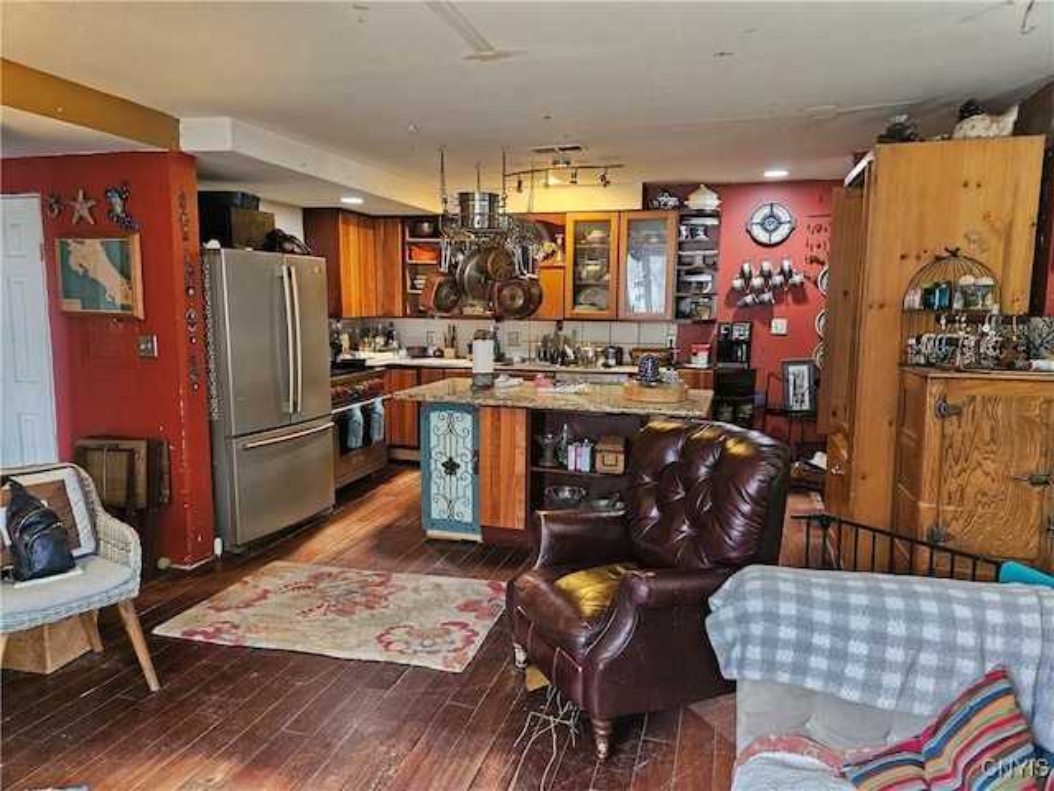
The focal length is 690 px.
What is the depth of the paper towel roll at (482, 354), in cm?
451.2
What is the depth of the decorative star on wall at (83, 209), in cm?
374.8
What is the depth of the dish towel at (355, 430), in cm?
535.4
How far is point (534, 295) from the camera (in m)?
5.691
